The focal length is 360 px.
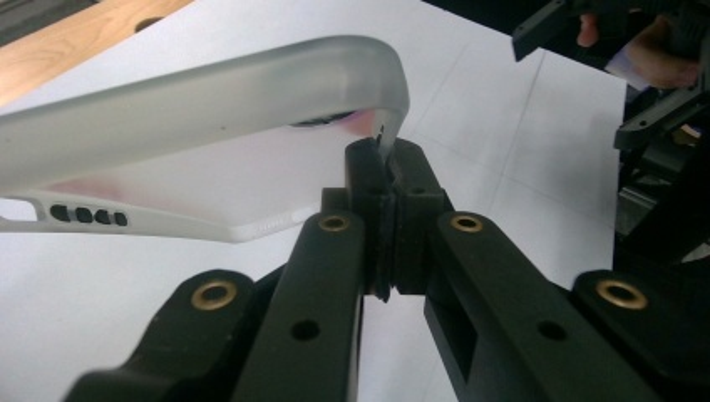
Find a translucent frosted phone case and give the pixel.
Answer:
[210, 126]

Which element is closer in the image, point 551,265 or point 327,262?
point 327,262

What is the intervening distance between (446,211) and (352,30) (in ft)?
1.333

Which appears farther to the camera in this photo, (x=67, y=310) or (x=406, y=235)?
(x=67, y=310)

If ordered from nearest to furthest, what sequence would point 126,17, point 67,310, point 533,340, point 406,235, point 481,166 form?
point 533,340 < point 406,235 < point 67,310 < point 481,166 < point 126,17

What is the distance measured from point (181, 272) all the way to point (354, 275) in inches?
8.46

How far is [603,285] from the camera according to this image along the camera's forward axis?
0.065 metres

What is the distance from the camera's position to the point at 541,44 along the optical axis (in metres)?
0.265

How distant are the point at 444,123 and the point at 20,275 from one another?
1.164ft

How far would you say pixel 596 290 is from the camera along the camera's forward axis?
0.063 metres

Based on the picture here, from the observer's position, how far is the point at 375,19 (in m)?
0.457

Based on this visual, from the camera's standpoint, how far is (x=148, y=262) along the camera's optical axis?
24.4cm

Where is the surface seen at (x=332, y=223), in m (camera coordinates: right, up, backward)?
(-0.005, -0.005, -0.084)

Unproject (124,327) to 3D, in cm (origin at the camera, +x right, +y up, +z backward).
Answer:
(-14.0, -7.7, -21.9)

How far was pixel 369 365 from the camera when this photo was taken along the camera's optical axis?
8.97 inches

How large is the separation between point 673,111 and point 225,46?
0.381 m

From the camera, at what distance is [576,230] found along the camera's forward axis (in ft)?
1.041

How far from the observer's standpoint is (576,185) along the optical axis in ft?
1.143
